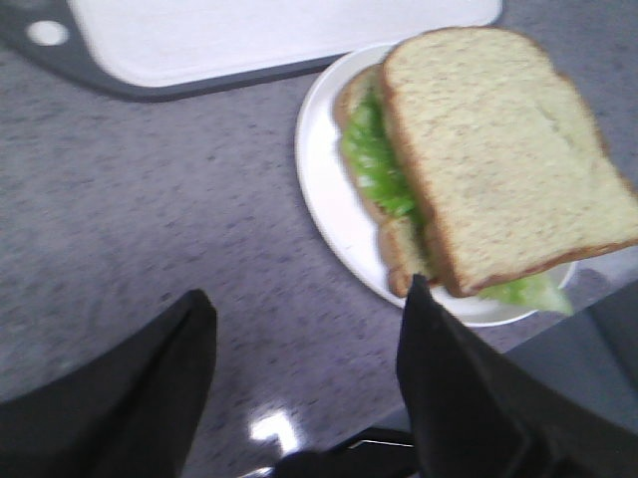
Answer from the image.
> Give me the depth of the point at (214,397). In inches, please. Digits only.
9.0
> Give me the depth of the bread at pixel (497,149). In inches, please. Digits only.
9.7
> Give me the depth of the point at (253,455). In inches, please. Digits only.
8.9
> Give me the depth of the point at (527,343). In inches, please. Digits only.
12.1
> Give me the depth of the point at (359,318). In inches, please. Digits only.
10.4
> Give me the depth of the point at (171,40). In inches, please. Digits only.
11.0
